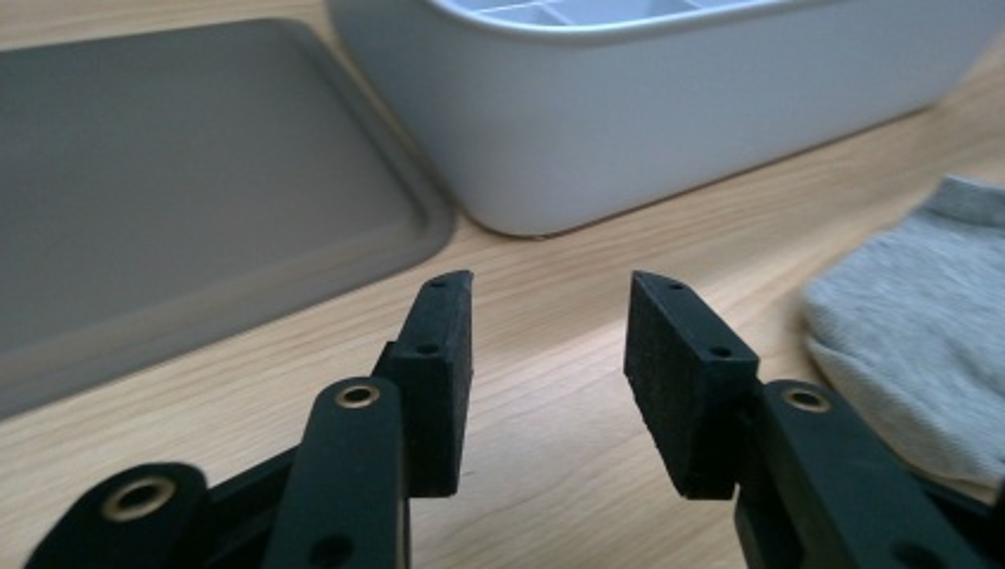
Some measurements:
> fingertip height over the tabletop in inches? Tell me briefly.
I'd estimate 1.7 inches.
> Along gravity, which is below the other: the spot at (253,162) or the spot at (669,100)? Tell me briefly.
The spot at (253,162) is lower.
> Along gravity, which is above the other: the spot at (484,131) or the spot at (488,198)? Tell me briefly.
It's the spot at (484,131).
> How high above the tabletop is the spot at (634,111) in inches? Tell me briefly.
Its height is 1.9 inches.
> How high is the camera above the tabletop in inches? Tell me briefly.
The camera is at 5.2 inches.
